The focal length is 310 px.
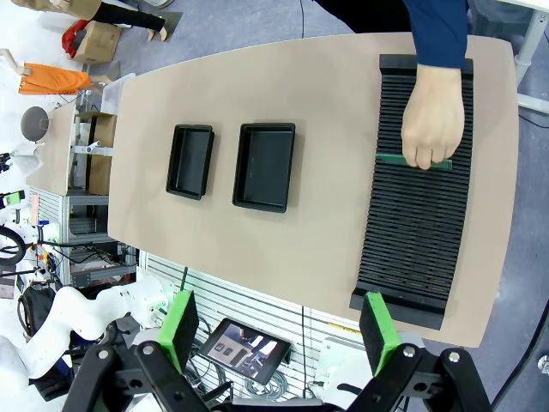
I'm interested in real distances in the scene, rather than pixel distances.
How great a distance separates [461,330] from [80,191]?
2.318 meters

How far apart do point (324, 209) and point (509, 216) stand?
0.369 metres

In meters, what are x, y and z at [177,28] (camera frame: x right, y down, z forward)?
(-0.774, -1.478, 2.065)

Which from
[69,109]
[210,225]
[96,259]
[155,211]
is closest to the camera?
[210,225]

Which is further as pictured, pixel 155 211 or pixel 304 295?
pixel 155 211

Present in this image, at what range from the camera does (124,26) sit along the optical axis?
8.163 feet

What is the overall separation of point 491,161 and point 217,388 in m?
0.952

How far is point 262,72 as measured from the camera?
683 millimetres

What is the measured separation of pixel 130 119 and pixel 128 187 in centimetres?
23.9

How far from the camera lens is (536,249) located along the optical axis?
1.042 m

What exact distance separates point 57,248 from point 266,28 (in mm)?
1937

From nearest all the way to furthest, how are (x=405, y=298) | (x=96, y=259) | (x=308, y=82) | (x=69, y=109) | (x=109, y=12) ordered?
(x=405, y=298)
(x=308, y=82)
(x=69, y=109)
(x=109, y=12)
(x=96, y=259)

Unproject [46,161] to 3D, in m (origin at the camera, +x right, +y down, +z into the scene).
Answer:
(-1.641, -0.370, 1.757)

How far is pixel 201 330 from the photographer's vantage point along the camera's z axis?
1005mm

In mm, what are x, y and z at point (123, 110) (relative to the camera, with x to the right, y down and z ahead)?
(-549, -375, 983)

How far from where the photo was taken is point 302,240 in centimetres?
64.7

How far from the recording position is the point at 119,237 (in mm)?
1006

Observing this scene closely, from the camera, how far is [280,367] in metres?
0.851

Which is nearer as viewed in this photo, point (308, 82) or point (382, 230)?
point (382, 230)

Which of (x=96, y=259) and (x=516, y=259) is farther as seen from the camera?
(x=96, y=259)

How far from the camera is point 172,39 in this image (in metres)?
2.096

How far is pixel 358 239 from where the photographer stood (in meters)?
0.586

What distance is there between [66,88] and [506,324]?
11.753ft
